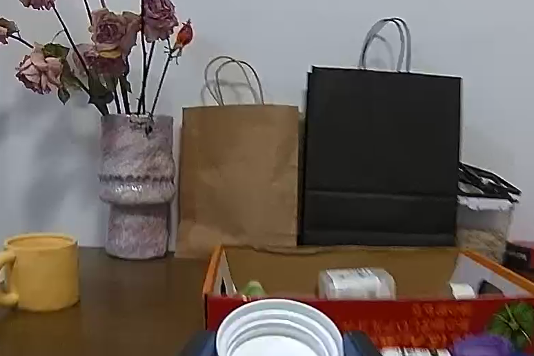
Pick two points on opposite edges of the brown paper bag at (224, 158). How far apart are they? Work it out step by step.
Real span ≈ 20.5 cm
Opposite edges: (180, 157), (297, 160)
Apparent span = √((297 − 180)² + (160 − 157)²) = 117 px
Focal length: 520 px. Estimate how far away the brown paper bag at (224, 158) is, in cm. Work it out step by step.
Distance from the camera = focal length × real span ÷ apparent span = 520 × 20.5 ÷ 117 = 91.1 cm
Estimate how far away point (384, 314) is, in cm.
43.5
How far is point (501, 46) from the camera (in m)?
0.877
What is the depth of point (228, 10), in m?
0.878
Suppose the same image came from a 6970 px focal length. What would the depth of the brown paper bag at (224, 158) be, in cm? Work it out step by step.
Distance from the camera = focal length × real span ÷ apparent span = 6970 × 20.5 ÷ 117 = 1221.2 cm
